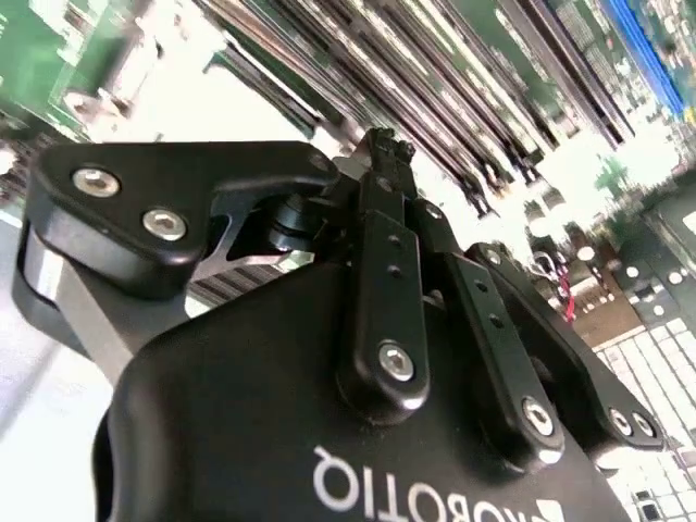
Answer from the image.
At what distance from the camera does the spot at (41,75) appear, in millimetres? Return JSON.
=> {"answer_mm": 143}
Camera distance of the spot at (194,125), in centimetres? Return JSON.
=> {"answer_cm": 14.6}
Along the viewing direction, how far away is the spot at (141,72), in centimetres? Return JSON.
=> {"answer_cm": 13.6}
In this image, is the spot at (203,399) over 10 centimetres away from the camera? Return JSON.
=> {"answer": false}
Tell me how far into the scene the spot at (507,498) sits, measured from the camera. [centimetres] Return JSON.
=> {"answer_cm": 6.9}
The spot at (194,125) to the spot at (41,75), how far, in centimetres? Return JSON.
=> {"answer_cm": 5.3}
